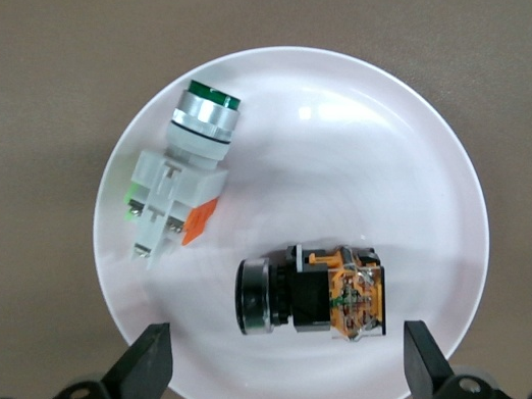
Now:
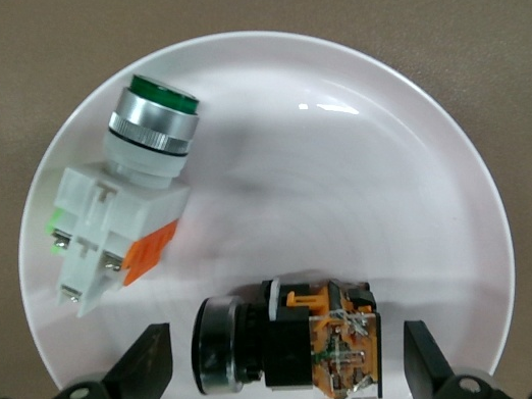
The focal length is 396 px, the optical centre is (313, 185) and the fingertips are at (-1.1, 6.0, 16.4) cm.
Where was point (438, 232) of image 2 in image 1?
[429, 207]
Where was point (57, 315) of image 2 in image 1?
[125, 272]
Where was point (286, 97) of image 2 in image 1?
[308, 98]
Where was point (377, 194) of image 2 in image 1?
[380, 176]
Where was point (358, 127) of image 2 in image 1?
[365, 121]
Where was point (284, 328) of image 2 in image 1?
[309, 279]
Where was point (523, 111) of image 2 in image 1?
[496, 109]
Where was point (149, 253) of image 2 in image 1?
[200, 221]
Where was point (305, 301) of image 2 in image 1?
[323, 260]
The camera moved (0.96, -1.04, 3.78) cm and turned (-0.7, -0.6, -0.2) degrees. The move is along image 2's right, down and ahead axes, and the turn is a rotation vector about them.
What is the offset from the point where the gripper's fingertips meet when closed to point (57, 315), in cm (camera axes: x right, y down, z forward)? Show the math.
Same point in image 1: (125, 272)
Lens distortion: small
With the camera's turn undone = (125, 272) rotated by (0.7, 0.6, 0.2) degrees = (130, 266)
Shift in x = 130 - 57 = 73 px
Pixels from centre = 130 - 313 = -183 px
Depth = (focal length * move right - pixels from centre * move ahead) / shift = (396 * 0.96 - (-183) * 3.78) / 73 = (380.16 - (-691.74)) / 73 = 1071.9 / 73 = 14.7 cm
Right of the camera = (x - centre x) * depth / focal length = (57 - 313) * 14.7 / 396 = -9.5 cm
Down from the camera = (y - centre y) * depth / focal length = (315 - 185) * 14.7 / 396 = 4.8 cm
From the fingertips = (right, down, depth) - fingertips = (-9.5, 4.8, 14.7) - (-1.1, 6.0, 16.4) = (-8.4, -1.2, -1.7) cm
Would closing now pinch that exact spot? no
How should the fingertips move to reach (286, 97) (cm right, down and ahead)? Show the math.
Same point in image 1: (308, 98)
Lens distortion: small
With the camera's turn undone = (308, 98) rotated by (0.7, 0.6, 0.2) degrees = (312, 93)
Shift in x = 312 - 286 = 26 px
Pixels from centre = 312 - 313 = -1 px
Depth = (focal length * move right - pixels from centre * move ahead) / shift = (396 * 0.96 - (-1) * 3.78) / 26 = (380.16 - (-3.78)) / 26 = 383.94 / 26 = 14.8 cm
Right of the camera = (x - centre x) * depth / focal length = (286 - 313) * 14.8 / 396 = -1.0 cm
Down from the camera = (y - centre y) * depth / focal length = (97 - 185) * 14.8 / 396 = -3.3 cm
From the fingertips = (right, down, depth) - fingertips = (-1.0, -3.3, 14.8) - (-1.1, 6.0, 16.4) = (0.1, -9.3, -1.6) cm
Would closing now pinch that exact spot? no
